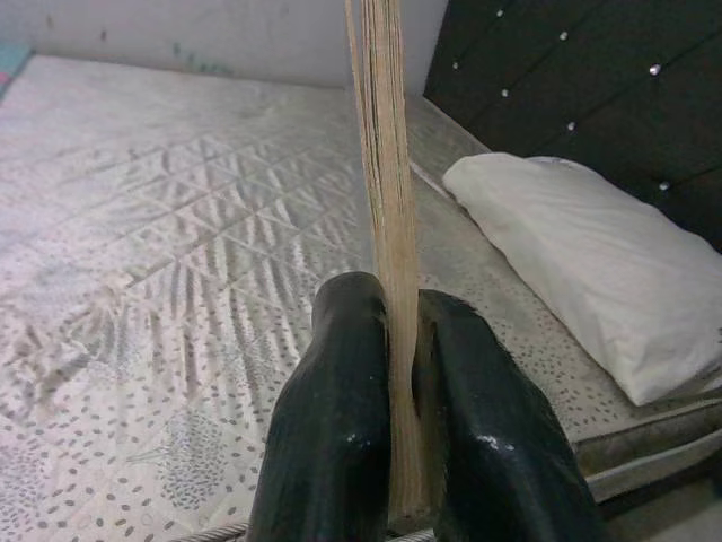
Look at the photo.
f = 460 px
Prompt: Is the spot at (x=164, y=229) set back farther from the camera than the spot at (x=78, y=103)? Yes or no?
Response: no

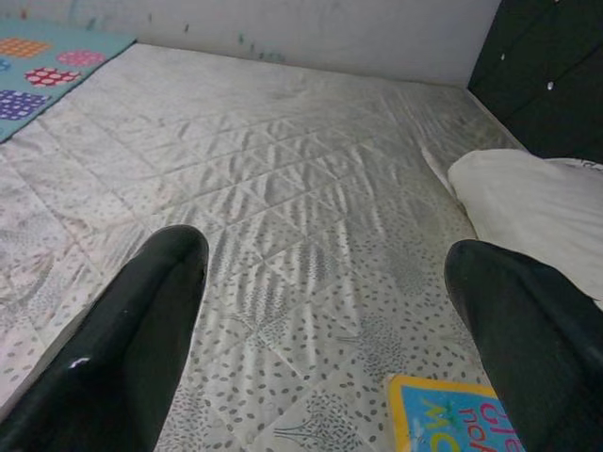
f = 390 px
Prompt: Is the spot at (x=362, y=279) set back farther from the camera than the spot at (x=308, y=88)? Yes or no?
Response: no

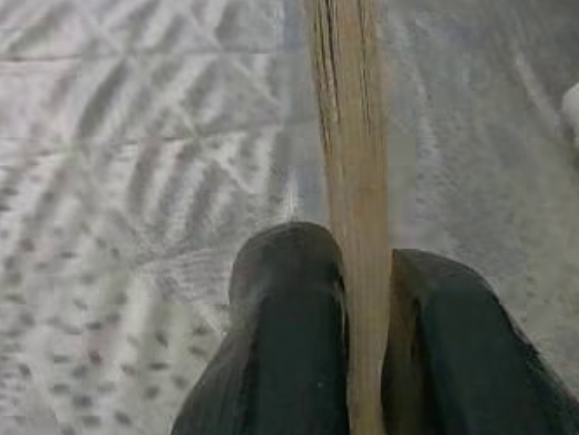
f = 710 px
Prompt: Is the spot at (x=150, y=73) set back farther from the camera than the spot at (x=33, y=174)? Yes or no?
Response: yes

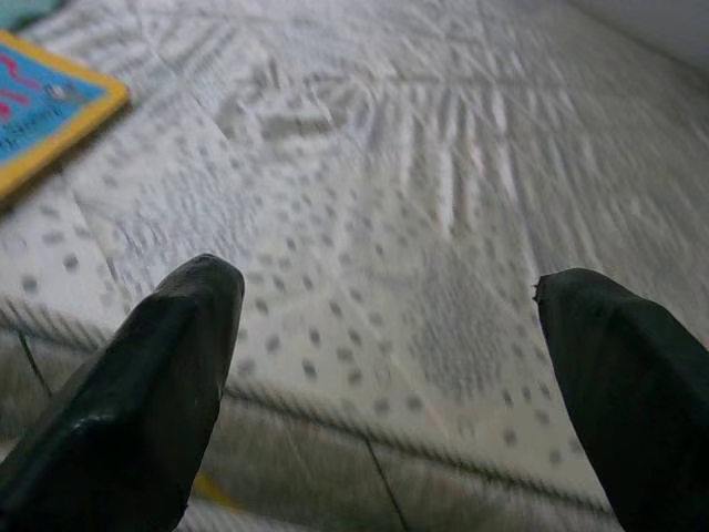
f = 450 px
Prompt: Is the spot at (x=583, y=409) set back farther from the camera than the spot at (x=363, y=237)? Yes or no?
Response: no

